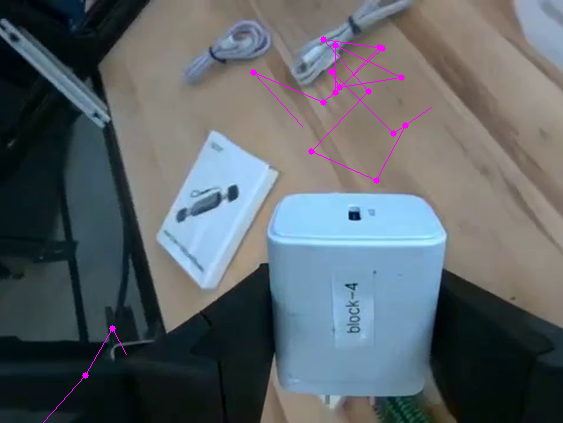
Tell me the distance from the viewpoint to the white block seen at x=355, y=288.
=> 8.0 centimeters
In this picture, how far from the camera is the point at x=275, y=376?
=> 27.8 centimeters
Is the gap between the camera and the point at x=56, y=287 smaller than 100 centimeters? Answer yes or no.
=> No
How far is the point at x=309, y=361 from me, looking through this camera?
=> 8.9 centimeters
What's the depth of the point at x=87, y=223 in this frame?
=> 211.4 centimeters
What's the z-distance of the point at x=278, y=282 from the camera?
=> 8.3 centimeters
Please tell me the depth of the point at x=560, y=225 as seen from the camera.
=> 19.0 centimeters
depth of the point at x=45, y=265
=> 230.8 centimeters
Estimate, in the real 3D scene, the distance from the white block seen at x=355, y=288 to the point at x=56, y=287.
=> 245.7 centimeters
